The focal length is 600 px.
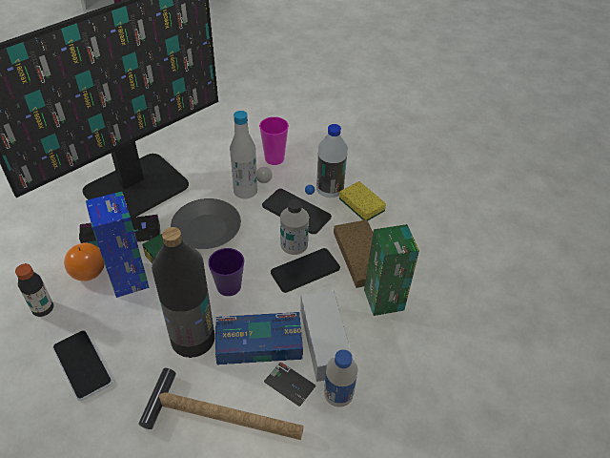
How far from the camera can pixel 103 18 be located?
1175mm

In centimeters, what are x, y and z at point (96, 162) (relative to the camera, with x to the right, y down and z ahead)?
(-53.9, -17.1, 156.0)

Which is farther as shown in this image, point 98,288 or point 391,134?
point 391,134

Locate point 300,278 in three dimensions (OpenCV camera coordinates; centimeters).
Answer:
(-0.9, 10.7, 130.9)

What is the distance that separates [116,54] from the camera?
4.070 feet

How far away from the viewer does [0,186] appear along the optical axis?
1.49 metres

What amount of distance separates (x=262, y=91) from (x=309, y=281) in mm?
729

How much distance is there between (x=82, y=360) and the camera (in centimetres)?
116.0

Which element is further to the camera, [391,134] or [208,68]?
[391,134]

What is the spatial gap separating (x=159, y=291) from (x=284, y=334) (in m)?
0.27

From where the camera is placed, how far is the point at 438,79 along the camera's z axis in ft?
6.09

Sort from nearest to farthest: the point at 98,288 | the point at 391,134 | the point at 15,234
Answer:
the point at 98,288 → the point at 15,234 → the point at 391,134

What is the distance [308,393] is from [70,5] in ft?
5.55

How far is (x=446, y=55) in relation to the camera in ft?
6.41

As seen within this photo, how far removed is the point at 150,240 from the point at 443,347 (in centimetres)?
66.6

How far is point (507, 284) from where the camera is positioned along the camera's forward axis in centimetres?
132.0

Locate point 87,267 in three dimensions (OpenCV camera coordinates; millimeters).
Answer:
(-452, 80, 1252)

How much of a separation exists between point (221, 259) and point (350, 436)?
1.462 feet

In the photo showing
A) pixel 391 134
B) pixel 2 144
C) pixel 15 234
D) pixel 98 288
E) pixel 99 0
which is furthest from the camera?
pixel 99 0

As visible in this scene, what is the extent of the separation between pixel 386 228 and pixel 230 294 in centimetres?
36.3

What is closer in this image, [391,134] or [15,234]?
[15,234]

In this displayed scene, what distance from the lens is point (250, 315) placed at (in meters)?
1.20

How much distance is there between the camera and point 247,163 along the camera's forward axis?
1.40 m
